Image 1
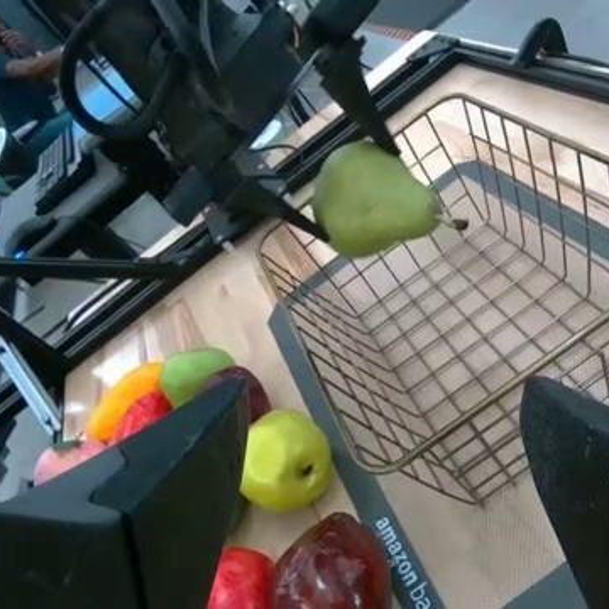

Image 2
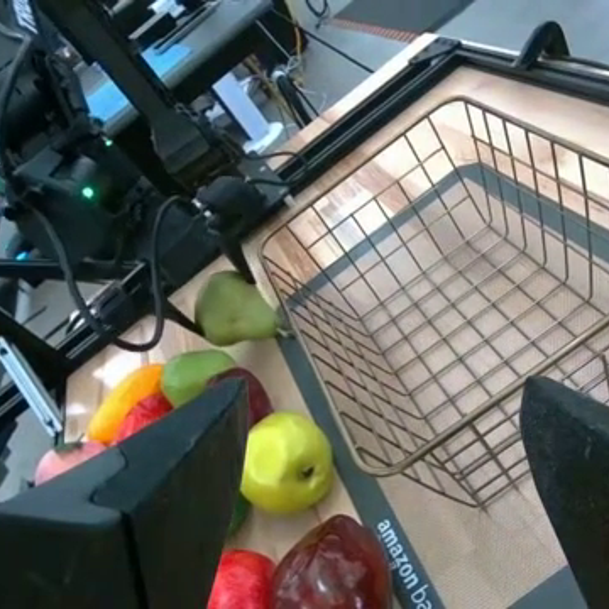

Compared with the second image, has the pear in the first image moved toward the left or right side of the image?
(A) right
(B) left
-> (A)
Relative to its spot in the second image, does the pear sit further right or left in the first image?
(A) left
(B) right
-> (B)
